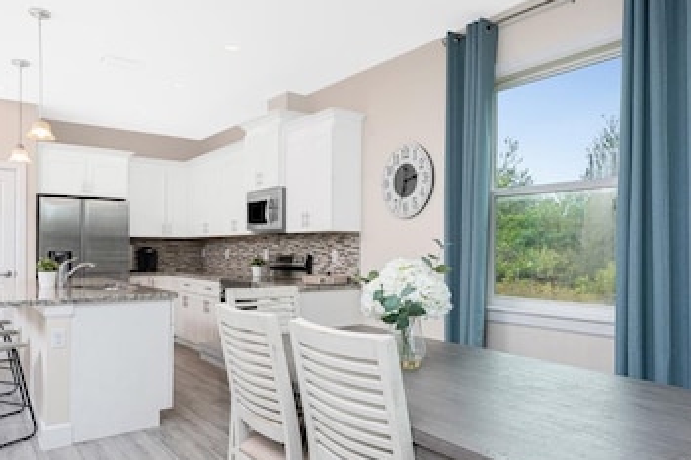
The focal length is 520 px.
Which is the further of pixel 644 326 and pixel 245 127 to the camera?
pixel 245 127

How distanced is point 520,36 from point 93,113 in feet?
15.9

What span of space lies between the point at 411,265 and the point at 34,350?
2.92 metres

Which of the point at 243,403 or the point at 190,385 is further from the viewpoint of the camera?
the point at 190,385

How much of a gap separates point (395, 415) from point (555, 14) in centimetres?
285

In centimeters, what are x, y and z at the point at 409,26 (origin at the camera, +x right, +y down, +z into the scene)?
(46, -143, 372)

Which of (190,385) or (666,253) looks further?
(190,385)

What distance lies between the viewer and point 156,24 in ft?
12.2

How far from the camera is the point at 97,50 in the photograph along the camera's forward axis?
13.8 ft

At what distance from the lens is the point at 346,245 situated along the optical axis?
4818mm

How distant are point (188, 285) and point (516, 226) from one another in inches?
155

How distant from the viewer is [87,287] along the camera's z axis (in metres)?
4.02

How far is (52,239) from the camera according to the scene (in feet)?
19.2

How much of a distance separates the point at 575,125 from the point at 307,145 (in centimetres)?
243

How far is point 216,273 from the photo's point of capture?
23.5ft

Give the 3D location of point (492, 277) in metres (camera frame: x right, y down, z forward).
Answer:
(1.02, 0.33, 3.55)

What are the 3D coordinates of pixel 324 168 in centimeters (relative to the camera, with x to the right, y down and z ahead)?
(-17, -53, 461)

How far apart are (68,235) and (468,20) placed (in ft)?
15.8

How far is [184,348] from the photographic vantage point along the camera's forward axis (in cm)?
609

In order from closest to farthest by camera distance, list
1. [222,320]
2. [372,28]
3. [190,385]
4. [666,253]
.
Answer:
[222,320] < [666,253] < [372,28] < [190,385]

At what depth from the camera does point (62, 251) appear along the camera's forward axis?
589 cm

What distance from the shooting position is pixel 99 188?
6.28m

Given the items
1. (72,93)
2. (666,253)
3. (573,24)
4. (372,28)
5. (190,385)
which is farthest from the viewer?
(72,93)
